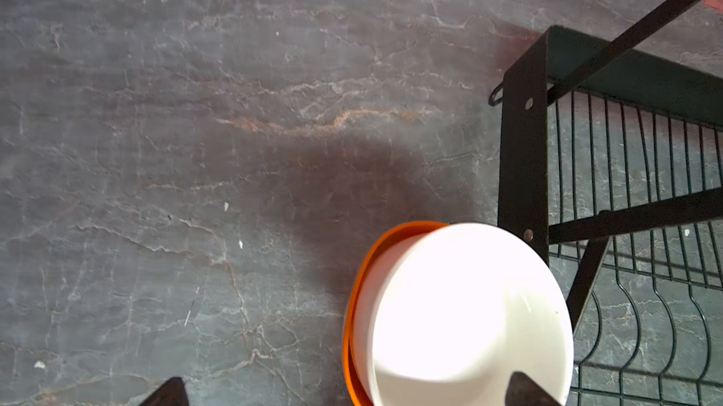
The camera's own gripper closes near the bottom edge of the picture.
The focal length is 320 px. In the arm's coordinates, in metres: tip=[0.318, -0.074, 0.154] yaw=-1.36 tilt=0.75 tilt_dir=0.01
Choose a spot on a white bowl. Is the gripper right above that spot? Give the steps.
White bowl: pixel (463, 345)
Going straight down, the gripper lands at: (310, 338)
Offset right in the picture: about 0.080 m
Offset up in the picture: about 0.001 m
Picture right, in the arm's axes = (cos(yaw), sin(yaw)) = (cos(-1.36), sin(-1.36)) = (0.209, -0.978)
Picture up, in the arm's axes = (-sin(yaw), cos(yaw)) = (0.978, 0.209)
Move = offset right * picture right + offset up * picture up = 0.080 * (0.209, -0.978) + 0.001 * (0.978, 0.209) = (0.018, -0.078) m
New position = tip + move = (0.318, -0.074) + (0.018, -0.078) = (0.336, -0.152) m
Length of the move = sqrt(0.018^2 + (-0.078)^2) = 0.080 m
Lined up (within 0.02 m)? 0.080 >= 0.02, so no
